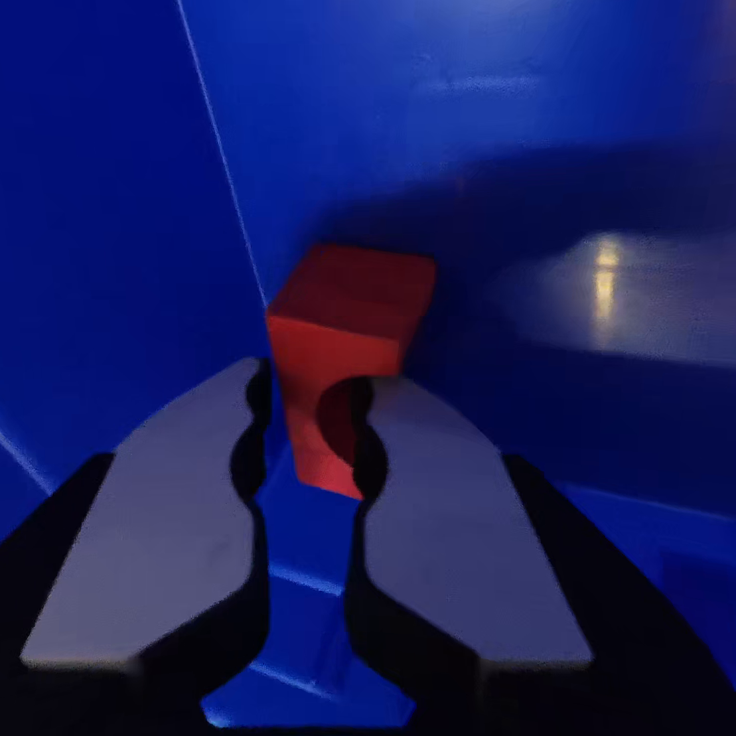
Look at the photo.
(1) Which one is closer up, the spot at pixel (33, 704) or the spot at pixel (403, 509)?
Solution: The spot at pixel (33, 704)
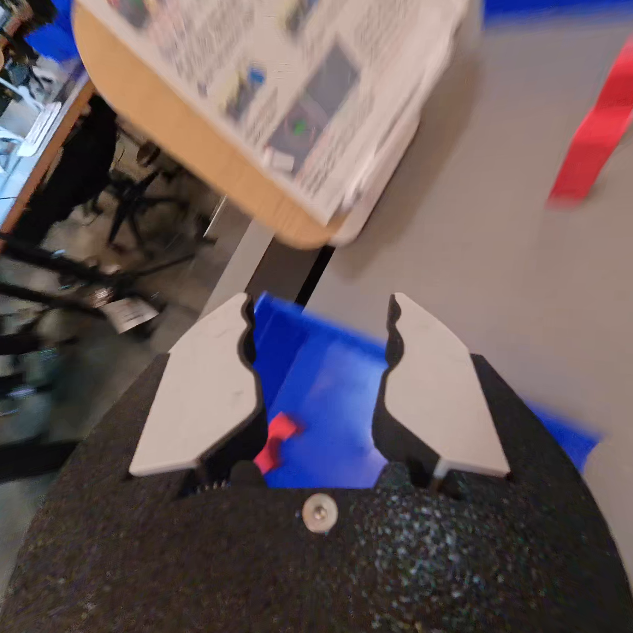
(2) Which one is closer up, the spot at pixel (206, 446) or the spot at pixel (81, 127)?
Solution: The spot at pixel (206, 446)
